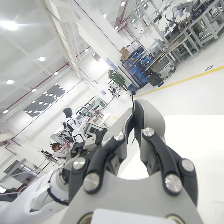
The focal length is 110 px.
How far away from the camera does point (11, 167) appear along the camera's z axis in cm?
697.7

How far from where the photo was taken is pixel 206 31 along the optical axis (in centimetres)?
250.1

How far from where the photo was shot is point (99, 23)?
5518mm

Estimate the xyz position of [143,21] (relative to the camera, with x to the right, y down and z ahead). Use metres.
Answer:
(1.104, -3.179, 3.449)

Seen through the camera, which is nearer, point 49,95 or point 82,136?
point 82,136

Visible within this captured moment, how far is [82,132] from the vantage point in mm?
3134

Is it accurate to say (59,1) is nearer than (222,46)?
No

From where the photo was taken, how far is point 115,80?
6503 millimetres

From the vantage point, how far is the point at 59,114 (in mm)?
7779

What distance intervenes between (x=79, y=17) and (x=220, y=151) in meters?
7.202

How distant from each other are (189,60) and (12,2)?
313.83 inches

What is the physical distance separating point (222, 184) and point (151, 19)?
5.015 m

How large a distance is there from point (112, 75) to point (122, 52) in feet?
4.913

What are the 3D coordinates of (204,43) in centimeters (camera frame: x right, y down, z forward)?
(292.1, -216.0, 276.9)

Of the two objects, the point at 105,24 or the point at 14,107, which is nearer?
the point at 105,24

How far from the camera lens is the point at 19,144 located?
7.245 metres

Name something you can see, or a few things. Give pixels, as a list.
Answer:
- thin black zip tie [132,95]

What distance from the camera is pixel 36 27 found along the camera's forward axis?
674.9 cm
